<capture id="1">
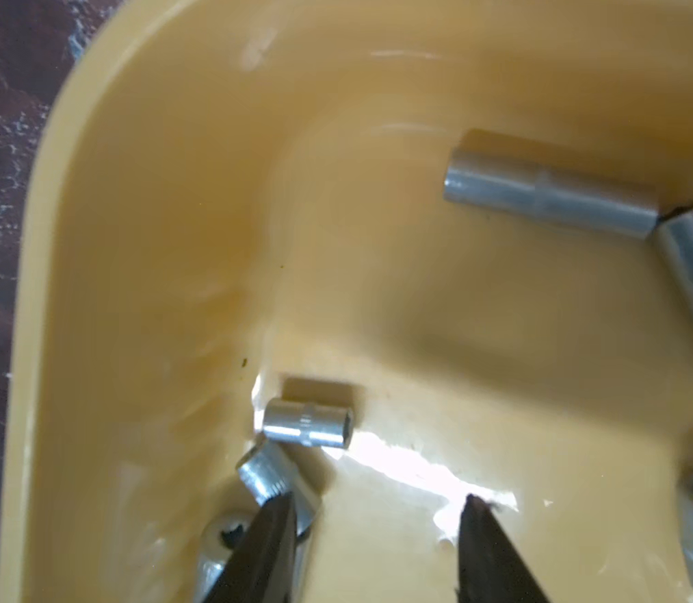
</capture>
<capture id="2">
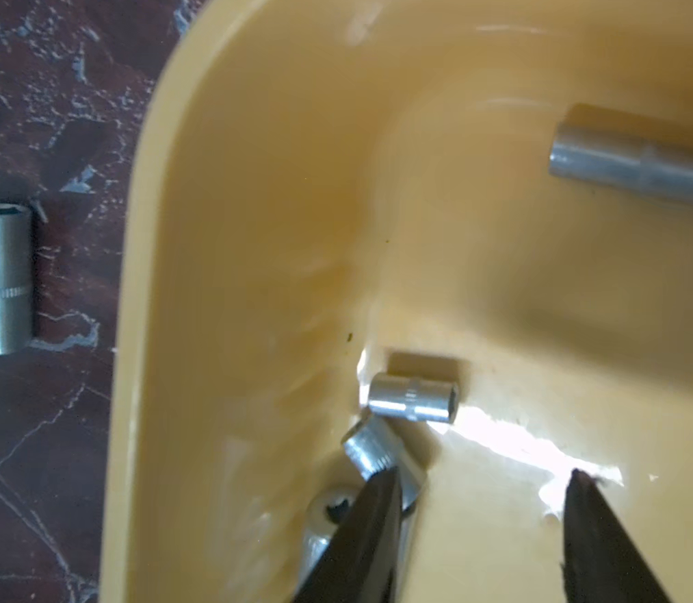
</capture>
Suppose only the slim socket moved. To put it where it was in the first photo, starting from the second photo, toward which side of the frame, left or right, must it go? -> Left
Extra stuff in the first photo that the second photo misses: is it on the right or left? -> Right
